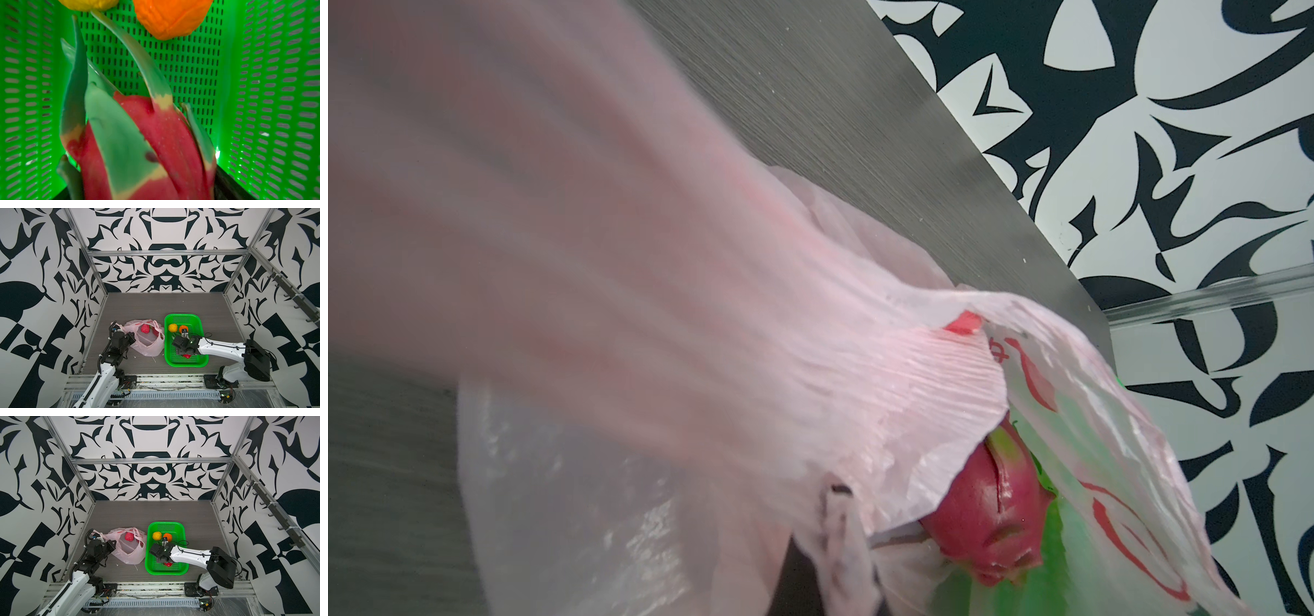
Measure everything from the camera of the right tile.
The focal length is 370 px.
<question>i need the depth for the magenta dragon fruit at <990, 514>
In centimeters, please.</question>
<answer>Somewhere near 18.8 cm.</answer>
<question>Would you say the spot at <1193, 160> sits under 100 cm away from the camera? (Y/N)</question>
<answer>Y</answer>
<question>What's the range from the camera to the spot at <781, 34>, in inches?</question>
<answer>I'd say 12.0 in.</answer>
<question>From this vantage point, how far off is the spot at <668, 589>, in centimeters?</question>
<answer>Depth: 14.1 cm.</answer>
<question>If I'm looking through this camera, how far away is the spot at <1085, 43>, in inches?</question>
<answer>The camera is 17.8 in from the spot at <1085, 43>.</answer>
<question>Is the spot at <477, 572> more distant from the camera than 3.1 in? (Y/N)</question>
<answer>Y</answer>
